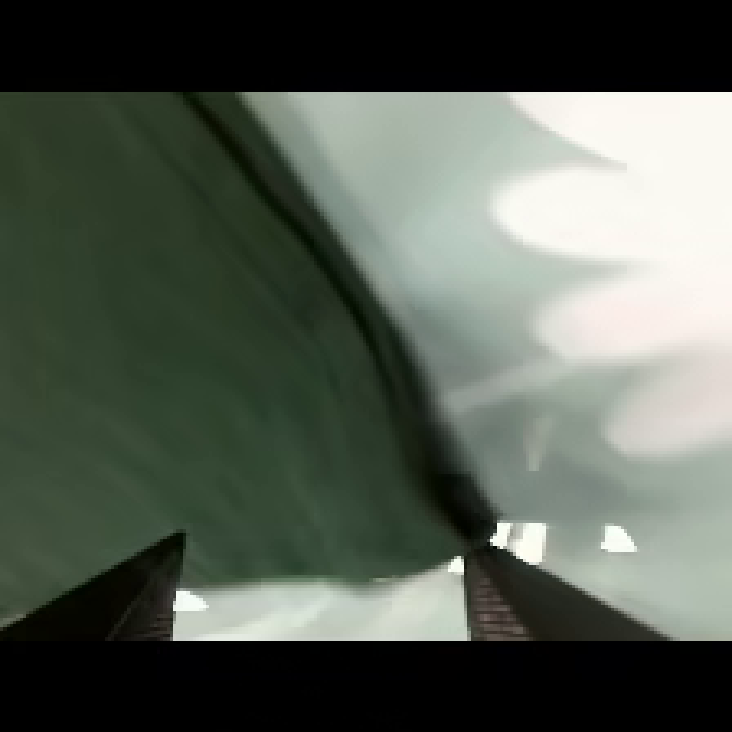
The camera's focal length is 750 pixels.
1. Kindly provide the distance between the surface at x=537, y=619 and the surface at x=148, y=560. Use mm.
86 millimeters
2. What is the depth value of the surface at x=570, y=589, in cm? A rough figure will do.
16 centimeters
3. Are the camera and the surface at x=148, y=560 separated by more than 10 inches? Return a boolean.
false
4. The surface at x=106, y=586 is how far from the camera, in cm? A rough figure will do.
16 centimeters
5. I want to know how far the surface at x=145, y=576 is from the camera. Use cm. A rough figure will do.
16 centimeters
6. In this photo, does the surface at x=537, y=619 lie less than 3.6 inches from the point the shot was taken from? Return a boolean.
false
